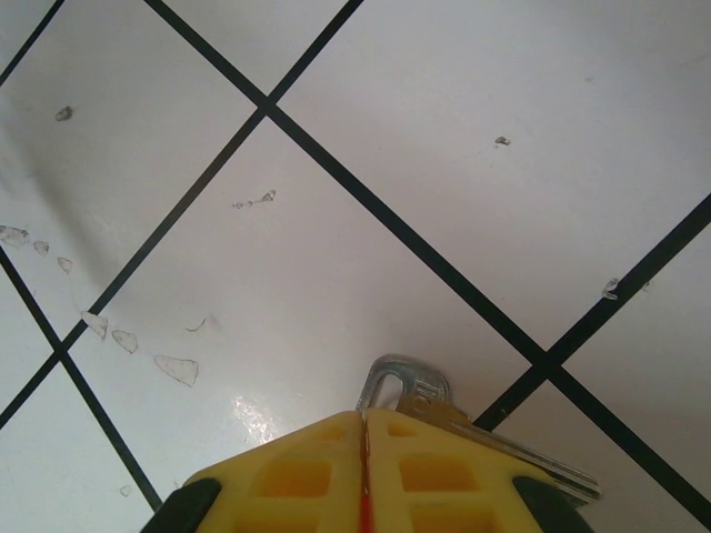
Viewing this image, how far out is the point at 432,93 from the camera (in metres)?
0.110

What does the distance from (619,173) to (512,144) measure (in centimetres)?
2.3

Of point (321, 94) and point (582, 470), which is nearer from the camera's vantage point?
point (582, 470)

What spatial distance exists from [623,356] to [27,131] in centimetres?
19.7

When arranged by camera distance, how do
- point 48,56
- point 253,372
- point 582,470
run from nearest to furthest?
point 582,470, point 253,372, point 48,56

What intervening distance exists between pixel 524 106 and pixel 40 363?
0.529 ft

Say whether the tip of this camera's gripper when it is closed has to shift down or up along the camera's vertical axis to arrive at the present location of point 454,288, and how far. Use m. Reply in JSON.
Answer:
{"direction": "up", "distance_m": 0.030}

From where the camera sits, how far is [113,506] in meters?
0.124

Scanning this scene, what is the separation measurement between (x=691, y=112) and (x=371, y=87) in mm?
72

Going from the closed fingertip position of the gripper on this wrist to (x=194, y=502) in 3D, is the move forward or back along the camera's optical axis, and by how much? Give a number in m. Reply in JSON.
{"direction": "back", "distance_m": 0.034}

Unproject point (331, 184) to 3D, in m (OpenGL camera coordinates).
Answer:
(-0.006, 0.023, -0.116)

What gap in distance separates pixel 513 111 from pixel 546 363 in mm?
59

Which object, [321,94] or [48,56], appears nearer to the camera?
[321,94]

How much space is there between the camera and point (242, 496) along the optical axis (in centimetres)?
6.0

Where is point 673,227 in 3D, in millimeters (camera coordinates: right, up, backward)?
(66, 9, -90)

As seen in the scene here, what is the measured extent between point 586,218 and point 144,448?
0.129 m

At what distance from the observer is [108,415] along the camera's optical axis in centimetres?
12.9

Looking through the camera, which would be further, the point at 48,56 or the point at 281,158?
the point at 48,56

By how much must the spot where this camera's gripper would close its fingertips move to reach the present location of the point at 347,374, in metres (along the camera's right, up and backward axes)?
(-0.004, 0.009, -0.015)

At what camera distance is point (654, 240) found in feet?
0.298

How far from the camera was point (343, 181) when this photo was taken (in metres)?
0.115

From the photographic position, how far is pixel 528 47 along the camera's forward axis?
0.104 m

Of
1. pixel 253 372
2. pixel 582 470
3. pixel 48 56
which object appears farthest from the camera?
pixel 48 56

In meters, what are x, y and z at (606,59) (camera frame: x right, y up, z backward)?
(0.057, 0.048, -0.098)

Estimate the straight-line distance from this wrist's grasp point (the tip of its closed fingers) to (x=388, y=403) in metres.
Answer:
0.013

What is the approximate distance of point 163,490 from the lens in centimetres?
12.0

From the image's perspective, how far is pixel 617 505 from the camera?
0.087 metres
